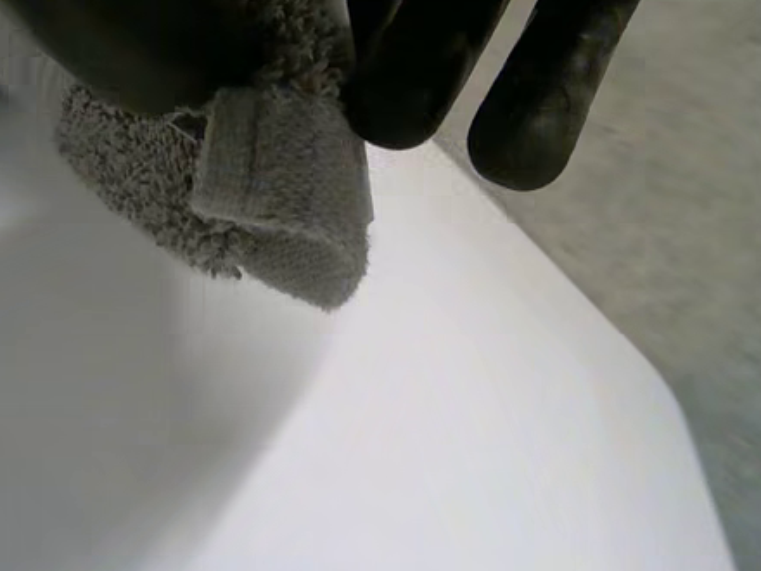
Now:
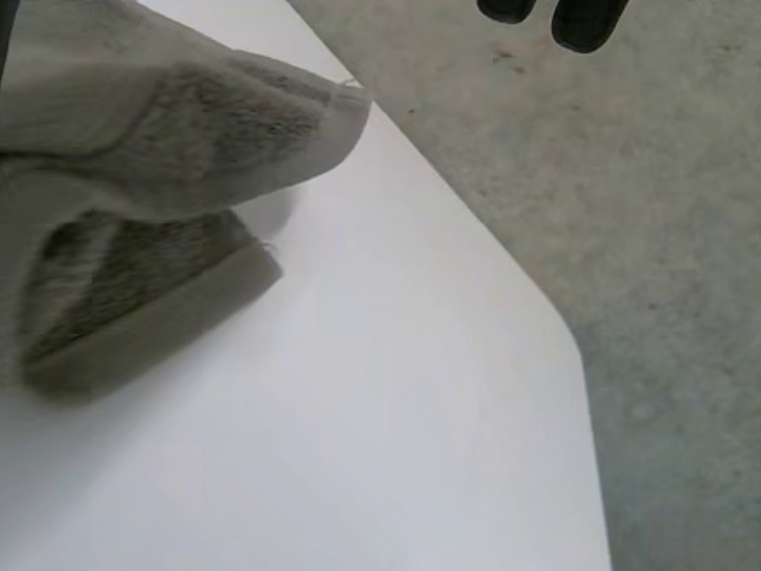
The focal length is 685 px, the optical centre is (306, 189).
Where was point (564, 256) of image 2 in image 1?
[653, 310]
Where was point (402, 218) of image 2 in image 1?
[498, 267]
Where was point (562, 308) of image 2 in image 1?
[655, 363]
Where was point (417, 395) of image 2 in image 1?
[535, 415]
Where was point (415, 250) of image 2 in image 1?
[514, 294]
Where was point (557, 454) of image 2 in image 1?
[672, 489]
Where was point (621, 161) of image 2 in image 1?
[700, 214]
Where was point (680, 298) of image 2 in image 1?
out of view
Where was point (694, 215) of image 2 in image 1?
out of view
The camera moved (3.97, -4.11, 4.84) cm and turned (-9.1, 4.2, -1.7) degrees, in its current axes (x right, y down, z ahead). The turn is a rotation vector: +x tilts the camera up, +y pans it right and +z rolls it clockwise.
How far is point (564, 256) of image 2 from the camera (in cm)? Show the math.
Match in image 1: (653, 310)
Lens distortion: small
With the camera's turn undone = (653, 310) rotated by (9.1, -4.2, 1.7) degrees = (585, 207)
Parallax in y = 207 - 256 = -49 px
Pixels from centre = 207 - 189 = 18 px
Depth = (focal length · move down - pixels from centre · move ahead) / parallax = (685 · (-4.11) - 18 · 4.84) / (-49) = (-2815.35 - 87.12) / (-49) = -2902.47 / (-49) = 59.2 cm
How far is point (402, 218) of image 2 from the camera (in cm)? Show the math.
Match in image 1: (498, 267)
Lens distortion: small
With the camera's turn undone = (498, 267) rotated by (9.1, -4.2, 1.7) degrees = (443, 162)
Parallax in y = 162 - 218 = -56 px
Pixels from centre = 162 - 189 = -27 px
Depth = (focal length · move down - pixels from centre · move ahead) / parallax = (685 · (-4.11) - (-27) · 4.84) / (-56) = (-2815.35 - (-130.68)) / (-56) = -2684.67 / (-56) = 47.9 cm
